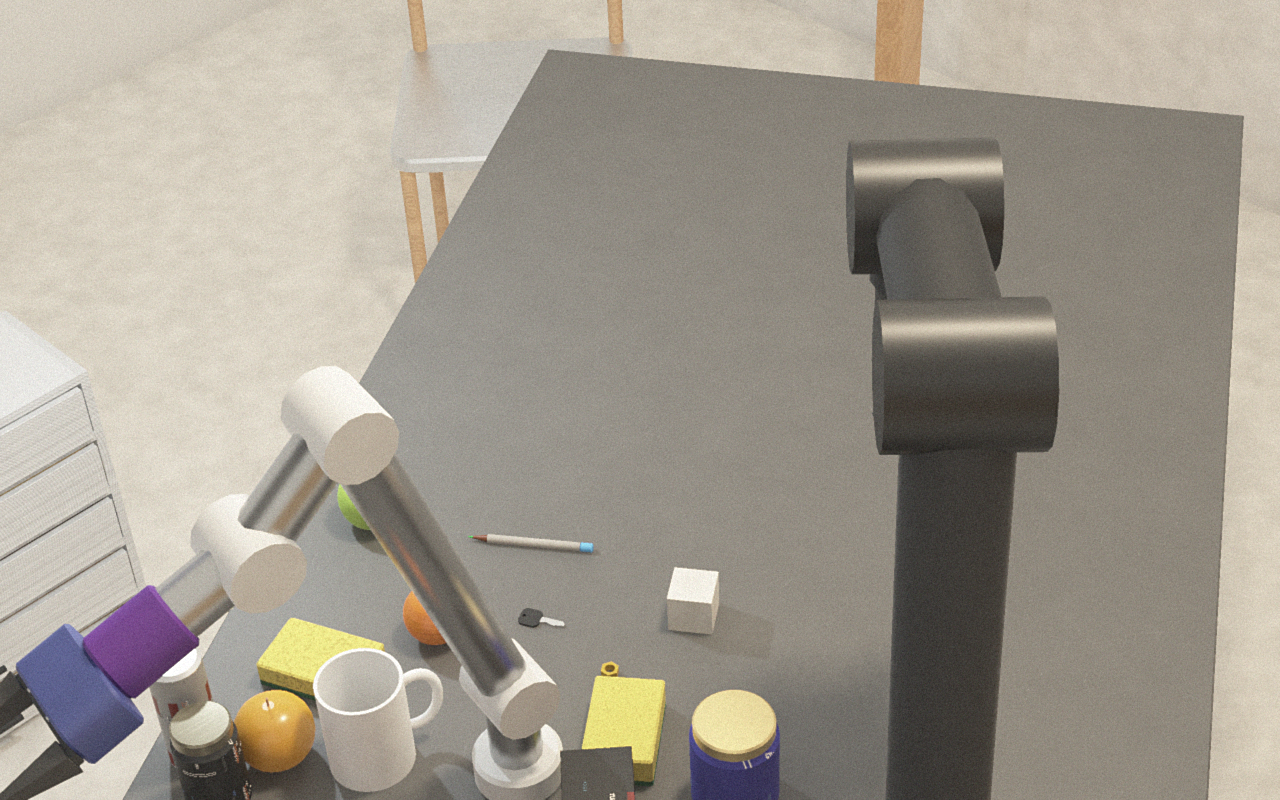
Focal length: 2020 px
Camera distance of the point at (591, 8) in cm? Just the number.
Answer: 495
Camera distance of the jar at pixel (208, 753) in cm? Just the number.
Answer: 182
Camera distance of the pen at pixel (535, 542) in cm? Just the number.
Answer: 214
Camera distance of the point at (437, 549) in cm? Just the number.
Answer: 165
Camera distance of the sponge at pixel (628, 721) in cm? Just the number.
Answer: 191
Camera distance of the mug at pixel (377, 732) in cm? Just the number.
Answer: 185
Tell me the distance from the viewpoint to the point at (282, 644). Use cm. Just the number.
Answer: 201
